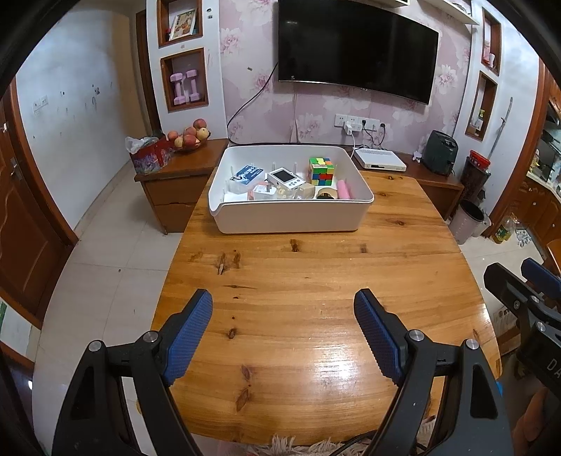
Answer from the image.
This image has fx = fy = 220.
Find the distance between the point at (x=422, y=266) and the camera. Roughly 0.358 metres.
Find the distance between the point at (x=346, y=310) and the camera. Roughly 0.305 metres.
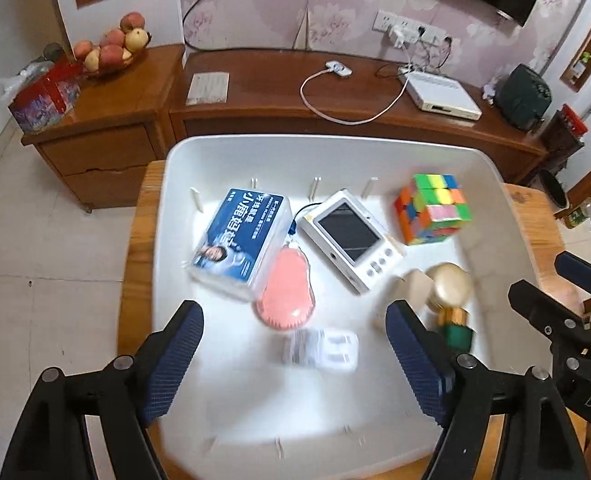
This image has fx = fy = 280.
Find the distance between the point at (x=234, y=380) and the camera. Roughly 0.199 metres.
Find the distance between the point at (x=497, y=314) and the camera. Roughly 0.228 metres.
